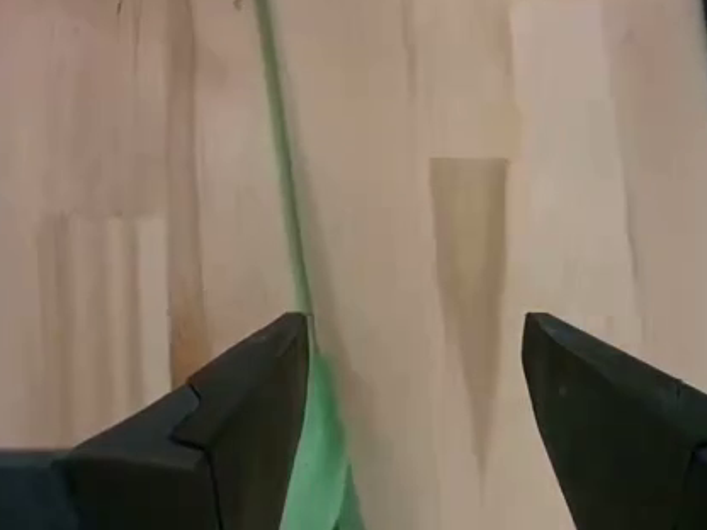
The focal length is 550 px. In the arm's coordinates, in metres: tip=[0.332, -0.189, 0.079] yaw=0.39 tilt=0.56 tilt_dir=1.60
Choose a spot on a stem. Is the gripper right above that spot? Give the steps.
Stem: at (286, 191)
Where the gripper would land: (346, 341)
Gap right in the picture ≈ -0.023 m
Gap up in the picture ≈ 0.053 m
Picture right, in the arm's axes = (cos(yaw), sin(yaw)) = (cos(0.39), sin(0.39)) = (0.925, 0.380)
Picture up, in the arm's axes = (-sin(yaw), cos(yaw)) = (-0.380, 0.925)
Move = gap right × picture right + gap up × picture up = -0.023 × (0.925, 0.380) + 0.053 × (-0.380, 0.925) = (-0.041, 0.040) m
New position = tip + move = (0.332, -0.189) + (-0.041, 0.040) = (0.291, -0.149) m
Length of the move = √((-0.041)² + 0.040²) = 0.057 m
Lined up (within 0.02 m)? 0.057 ≥ 0.02, so no
